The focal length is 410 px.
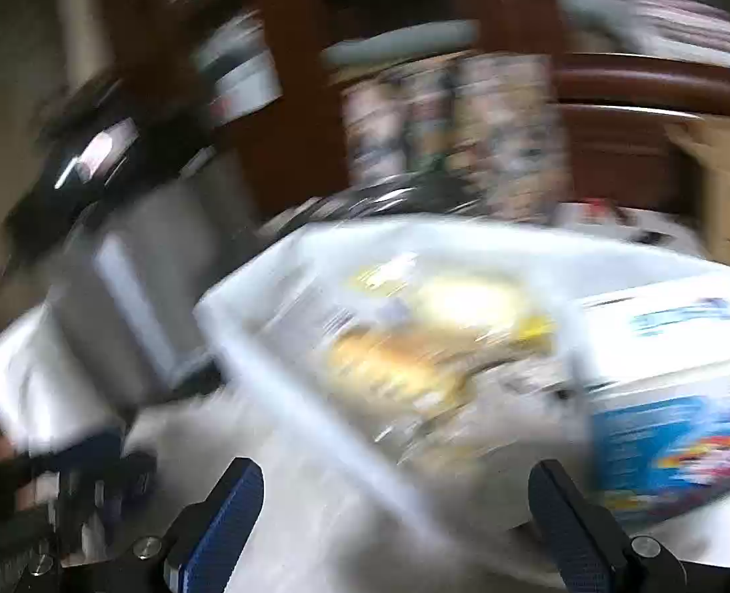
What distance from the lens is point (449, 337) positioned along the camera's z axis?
0.647 ft

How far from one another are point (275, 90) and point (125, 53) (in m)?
0.62

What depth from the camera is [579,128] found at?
18.27 inches

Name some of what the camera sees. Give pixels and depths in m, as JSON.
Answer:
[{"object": "blue-white box", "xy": [689, 372], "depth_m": 0.099}]

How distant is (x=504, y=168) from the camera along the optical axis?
41.3 centimetres

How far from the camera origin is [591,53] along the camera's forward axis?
15.81 inches

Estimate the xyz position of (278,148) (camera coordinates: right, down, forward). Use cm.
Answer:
(-17.5, -29.9, 77.8)

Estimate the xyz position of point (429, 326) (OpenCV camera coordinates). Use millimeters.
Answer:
(32, 15, 203)

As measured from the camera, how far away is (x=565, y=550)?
0.238ft

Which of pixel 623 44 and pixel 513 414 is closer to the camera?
pixel 513 414

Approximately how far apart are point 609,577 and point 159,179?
31.6cm

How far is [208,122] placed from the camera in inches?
12.56

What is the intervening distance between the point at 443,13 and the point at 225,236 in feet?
1.58

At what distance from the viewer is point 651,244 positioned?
370 millimetres

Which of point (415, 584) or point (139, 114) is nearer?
point (415, 584)

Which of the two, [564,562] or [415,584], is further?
[415,584]

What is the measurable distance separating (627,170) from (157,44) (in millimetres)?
1052

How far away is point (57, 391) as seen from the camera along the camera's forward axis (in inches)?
10.05
